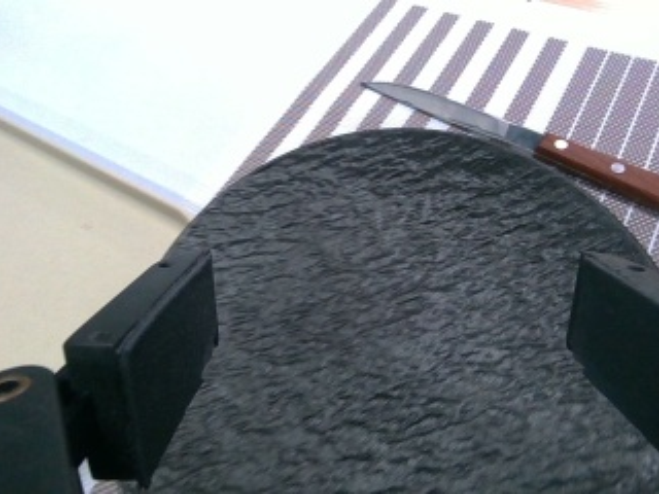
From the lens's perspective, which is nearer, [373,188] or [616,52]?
[373,188]

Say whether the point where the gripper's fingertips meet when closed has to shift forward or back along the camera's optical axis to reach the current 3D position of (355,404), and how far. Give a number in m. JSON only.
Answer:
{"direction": "forward", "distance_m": 0.055}

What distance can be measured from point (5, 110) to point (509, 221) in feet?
1.056

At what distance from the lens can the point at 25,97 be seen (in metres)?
0.307

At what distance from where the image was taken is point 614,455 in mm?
139

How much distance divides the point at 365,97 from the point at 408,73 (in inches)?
1.23

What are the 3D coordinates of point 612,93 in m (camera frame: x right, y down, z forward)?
(0.151, -0.082, 0.230)

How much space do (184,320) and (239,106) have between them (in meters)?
0.216

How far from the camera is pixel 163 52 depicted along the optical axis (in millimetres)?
310

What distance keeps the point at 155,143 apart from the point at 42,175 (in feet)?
0.223

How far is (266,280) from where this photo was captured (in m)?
0.194

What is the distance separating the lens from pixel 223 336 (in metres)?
0.184

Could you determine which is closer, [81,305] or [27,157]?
[81,305]

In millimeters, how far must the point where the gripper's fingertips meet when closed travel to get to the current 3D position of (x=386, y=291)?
76

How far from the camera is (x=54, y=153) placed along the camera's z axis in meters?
0.275

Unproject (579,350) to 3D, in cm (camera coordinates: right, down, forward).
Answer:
(5.4, 2.2, 9.3)

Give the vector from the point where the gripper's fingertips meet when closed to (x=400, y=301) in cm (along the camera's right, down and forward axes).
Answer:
(1.5, 1.6, 7.1)

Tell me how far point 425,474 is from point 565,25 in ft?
0.864

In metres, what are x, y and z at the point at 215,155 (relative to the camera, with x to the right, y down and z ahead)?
(-0.064, -0.052, 0.257)

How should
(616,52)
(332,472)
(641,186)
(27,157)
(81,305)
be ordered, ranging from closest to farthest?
(332,472)
(641,186)
(81,305)
(616,52)
(27,157)

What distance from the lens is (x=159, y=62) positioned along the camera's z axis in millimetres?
305

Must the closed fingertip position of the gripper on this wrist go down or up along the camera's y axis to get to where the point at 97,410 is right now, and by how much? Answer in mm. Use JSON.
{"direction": "down", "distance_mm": 17}

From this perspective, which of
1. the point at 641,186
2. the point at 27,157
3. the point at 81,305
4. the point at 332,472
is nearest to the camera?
the point at 332,472

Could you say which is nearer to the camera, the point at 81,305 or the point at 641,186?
the point at 641,186

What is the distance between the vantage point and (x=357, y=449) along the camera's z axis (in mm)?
158

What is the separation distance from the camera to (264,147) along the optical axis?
25.4cm

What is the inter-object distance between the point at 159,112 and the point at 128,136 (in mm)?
24
